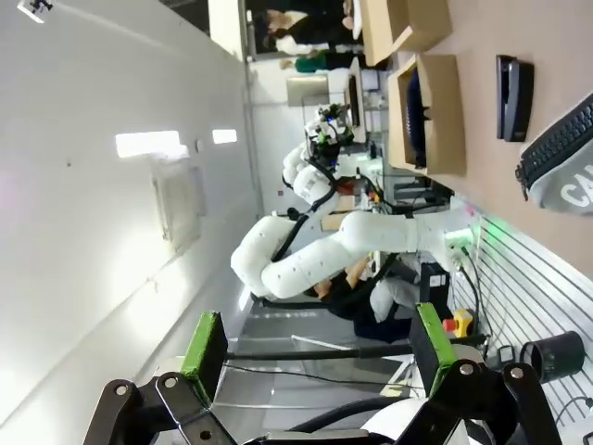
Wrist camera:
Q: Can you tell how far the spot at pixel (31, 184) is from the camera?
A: 143.1 cm
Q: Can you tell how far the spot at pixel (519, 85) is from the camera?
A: 33.2 cm
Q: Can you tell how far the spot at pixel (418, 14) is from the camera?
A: 53.5 cm
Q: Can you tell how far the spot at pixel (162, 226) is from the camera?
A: 286.9 cm
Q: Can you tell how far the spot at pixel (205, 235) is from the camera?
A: 376.7 cm
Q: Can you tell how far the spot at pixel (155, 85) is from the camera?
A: 269.1 cm
